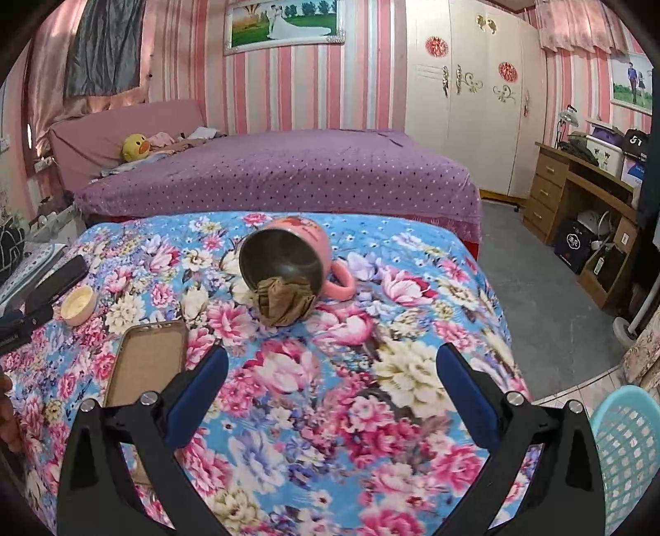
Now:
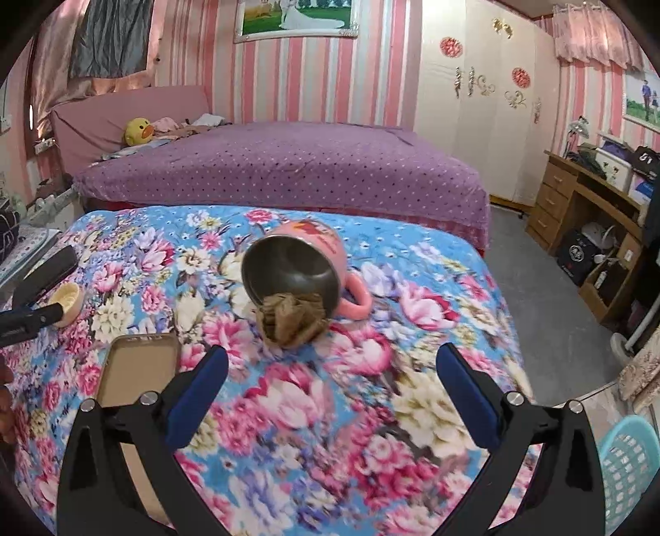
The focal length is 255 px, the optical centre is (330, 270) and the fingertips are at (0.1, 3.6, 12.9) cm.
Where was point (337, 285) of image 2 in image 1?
[321, 268]
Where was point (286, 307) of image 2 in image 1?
[277, 286]
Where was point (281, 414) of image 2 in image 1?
[275, 380]
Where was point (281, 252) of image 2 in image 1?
[272, 244]
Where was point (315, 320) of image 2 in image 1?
[302, 297]
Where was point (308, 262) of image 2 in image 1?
[296, 252]
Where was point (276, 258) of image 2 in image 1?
[268, 249]
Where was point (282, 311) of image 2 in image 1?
[274, 290]
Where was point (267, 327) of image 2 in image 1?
[262, 307]
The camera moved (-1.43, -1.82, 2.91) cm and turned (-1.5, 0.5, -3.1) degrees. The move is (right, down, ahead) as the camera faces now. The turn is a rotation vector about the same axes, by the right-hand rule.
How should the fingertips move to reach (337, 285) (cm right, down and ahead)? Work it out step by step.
In image 1: (321, 268)
Lens distortion: small
Corrected for the turn = (321, 268) rotated by (1.5, -0.5, 3.1) degrees = (319, 261)
Disparity in y = 261 - 285 = -24 px
Pixels from centre = 261 - 270 = -9 px
Depth = (focal length * move down - pixels from centre * move ahead) / disparity = (255 * (-1.82) - (-9) * 2.91) / (-24) = (-464.1 - (-26.19)) / (-24) = -437.91 / (-24) = 18.2 cm
Right of the camera = (x - centre x) * depth / focal length = (337 - 330) * 18.2 / 255 = 0.5 cm
Down from the camera = (y - centre y) * depth / focal length = (285 - 270) * 18.2 / 255 = 1.1 cm
Offset = (right, down, depth) - fingertips = (0.5, 1.1, 18.2) - (0.1, 3.6, 12.9) = (0.4, -2.5, 5.3) cm
If I closed now, would that point be between the fingertips? no
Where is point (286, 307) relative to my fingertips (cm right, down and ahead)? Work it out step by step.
In image 1: (277, 286)
Lens distortion: small
Corrected for the turn = (277, 286) rotated by (1.5, -0.5, 3.1) degrees = (274, 276)
Disparity in y = 276 - 307 = -31 px
Pixels from centre = 276 - 270 = 6 px
Depth = (focal length * move down - pixels from centre * move ahead) / disparity = (255 * (-1.82) - 6 * 2.91) / (-31) = (-464.1 - 17.46) / (-31) = -481.56 / (-31) = 15.5 cm
Right of the camera = (x - centre x) * depth / focal length = (286 - 330) * 15.5 / 255 = -2.7 cm
Down from the camera = (y - centre y) * depth / focal length = (307 - 270) * 15.5 / 255 = 2.2 cm
Offset = (right, down, depth) - fingertips = (-2.7, 2.2, 15.5) - (0.1, 3.6, 12.9) = (-2.8, -1.4, 2.6) cm
If I closed now, would that point be between the fingertips? no
